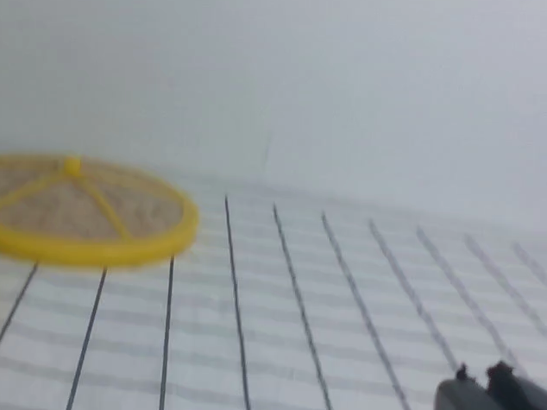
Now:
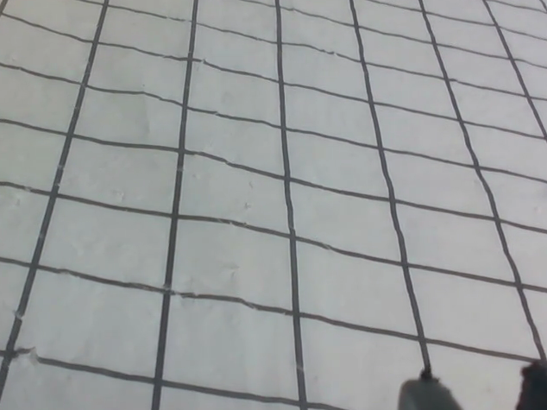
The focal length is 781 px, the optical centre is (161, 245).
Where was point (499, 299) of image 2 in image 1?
out of view
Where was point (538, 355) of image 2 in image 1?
out of view
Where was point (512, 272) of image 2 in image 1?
out of view
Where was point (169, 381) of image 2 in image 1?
out of view
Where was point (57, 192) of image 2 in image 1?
out of view
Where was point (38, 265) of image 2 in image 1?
out of view
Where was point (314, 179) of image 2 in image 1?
out of view
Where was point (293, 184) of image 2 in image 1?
out of view
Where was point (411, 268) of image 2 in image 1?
out of view
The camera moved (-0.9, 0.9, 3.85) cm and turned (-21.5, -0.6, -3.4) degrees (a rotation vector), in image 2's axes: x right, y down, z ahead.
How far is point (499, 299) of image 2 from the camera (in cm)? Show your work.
Match in image 1: out of view, so can't triangulate
Depth ≈ 31.2 cm
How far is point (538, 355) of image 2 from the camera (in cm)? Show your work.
Match in image 1: out of view, so can't triangulate
Depth ≈ 29.4 cm
